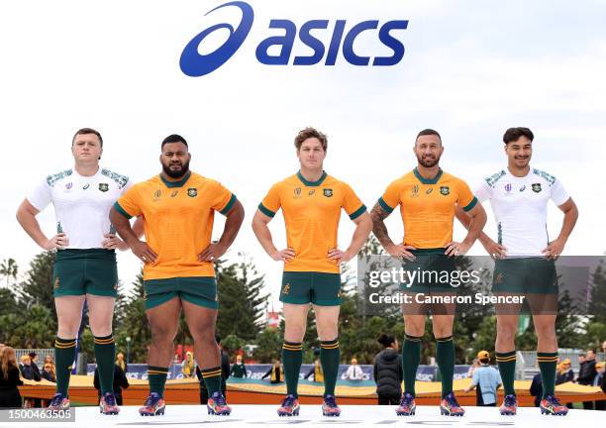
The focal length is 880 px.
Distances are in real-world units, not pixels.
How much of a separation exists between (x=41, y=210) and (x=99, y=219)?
77cm

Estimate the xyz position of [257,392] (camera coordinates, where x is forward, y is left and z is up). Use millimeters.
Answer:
(24625, 1266, -5022)

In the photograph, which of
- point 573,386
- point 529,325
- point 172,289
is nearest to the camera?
point 172,289

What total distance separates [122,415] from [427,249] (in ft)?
12.6

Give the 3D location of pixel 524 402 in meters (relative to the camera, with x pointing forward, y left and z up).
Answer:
(24.39, -6.16, -5.25)

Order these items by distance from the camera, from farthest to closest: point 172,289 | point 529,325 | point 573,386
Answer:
point 529,325, point 573,386, point 172,289

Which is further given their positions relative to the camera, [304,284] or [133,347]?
[133,347]

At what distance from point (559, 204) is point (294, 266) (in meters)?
3.28

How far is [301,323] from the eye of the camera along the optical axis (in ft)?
31.4

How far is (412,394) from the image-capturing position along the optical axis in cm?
991

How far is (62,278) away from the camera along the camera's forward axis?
9672 mm

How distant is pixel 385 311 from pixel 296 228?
6077cm

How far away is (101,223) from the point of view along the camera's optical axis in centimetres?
976

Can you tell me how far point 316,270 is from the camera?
9477mm

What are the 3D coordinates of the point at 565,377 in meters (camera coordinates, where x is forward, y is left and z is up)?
(23.81, -7.14, -4.45)

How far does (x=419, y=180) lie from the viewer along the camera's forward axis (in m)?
9.98

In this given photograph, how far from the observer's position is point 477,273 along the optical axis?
40.6ft

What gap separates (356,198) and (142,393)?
66.4ft

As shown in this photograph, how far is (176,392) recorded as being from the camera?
26141 mm

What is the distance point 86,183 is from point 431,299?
407 centimetres

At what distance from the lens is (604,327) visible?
7569cm

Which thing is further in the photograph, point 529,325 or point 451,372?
point 529,325

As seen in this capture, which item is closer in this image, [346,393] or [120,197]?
[120,197]
